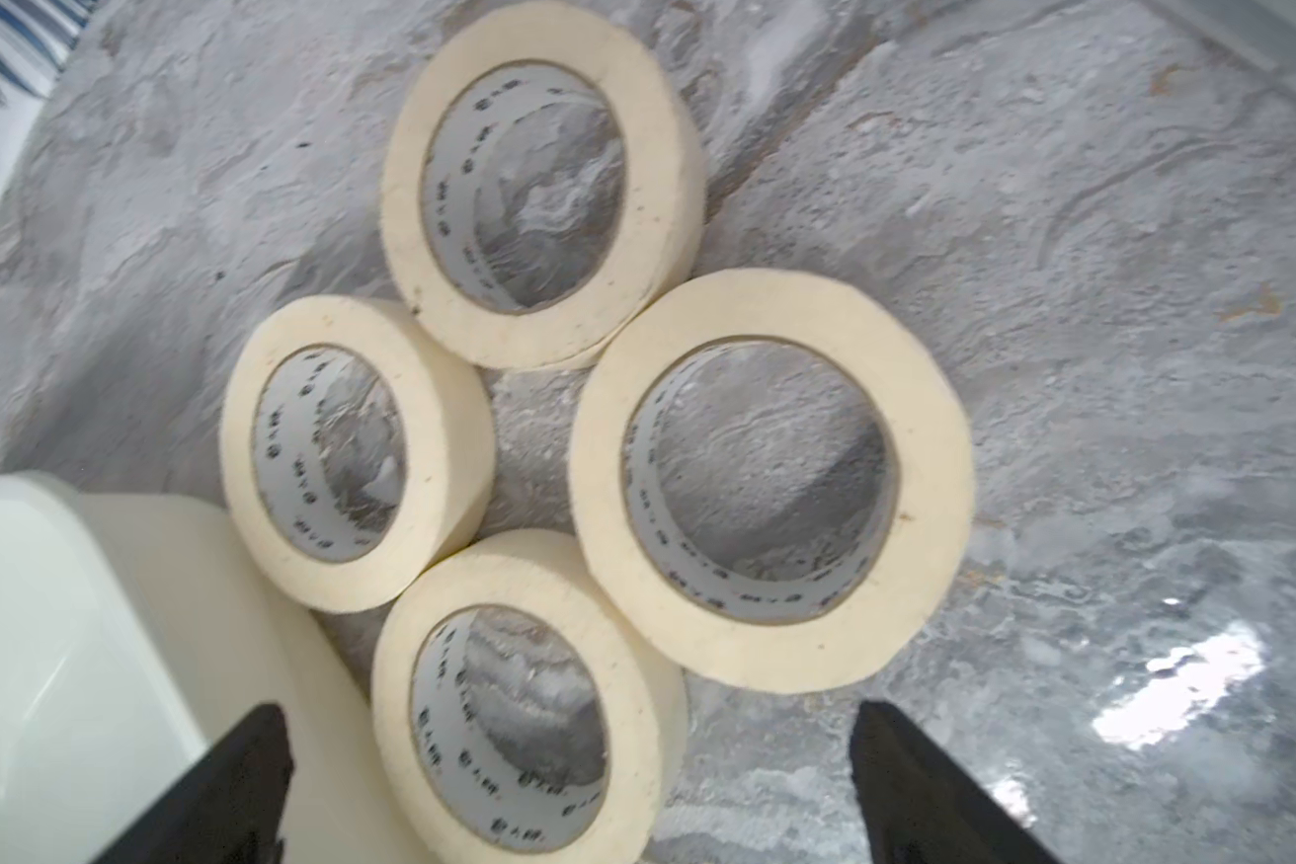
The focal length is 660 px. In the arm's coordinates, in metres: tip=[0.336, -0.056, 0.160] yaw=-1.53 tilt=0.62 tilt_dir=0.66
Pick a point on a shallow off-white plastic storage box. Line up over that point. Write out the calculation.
Shallow off-white plastic storage box: at (78, 629)
Where the gripper would land: (747, 537)
Gap right in the image: about -0.365 m
Gap up in the image: about -0.080 m
Image right, in the arm's axes = (cos(yaw), sin(yaw)) = (cos(-1.53), sin(-1.53)) = (0.041, -0.999)
Image up, in the arm's axes = (-sin(yaw), cos(yaw)) = (0.999, 0.041)
Move = gap right * image right + gap up * image up = -0.365 * (0.041, -0.999) + (-0.080) * (0.999, 0.041) = (-0.095, 0.361) m
Goal = tip + move = (0.336, -0.056) + (-0.095, 0.361) = (0.241, 0.305) m
Length of the move = sqrt((-0.095)^2 + 0.361^2) = 0.373 m
Lined up before moving (within 0.02 m)? 0.373 >= 0.02, so no
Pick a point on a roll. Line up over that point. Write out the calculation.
Roll: at (539, 842)
Where the gripper would land: (747, 537)
Gap right in the image: about -0.066 m
Gap up in the image: about -0.099 m
Image right, in the arm's axes = (cos(yaw), sin(yaw)) = (cos(-1.53), sin(-1.53)) = (0.041, -0.999)
Image up, in the arm's axes = (-sin(yaw), cos(yaw)) = (0.999, 0.041)
Move = gap right * image right + gap up * image up = -0.066 * (0.041, -0.999) + (-0.099) * (0.999, 0.041) = (-0.102, 0.062) m
Goal = tip + move = (0.336, -0.056) + (-0.102, 0.062) = (0.234, 0.006) m
Length of the move = sqrt((-0.102)^2 + 0.062^2) = 0.119 m
Lined up before moving (within 0.02 m)? 0.119 >= 0.02, so no
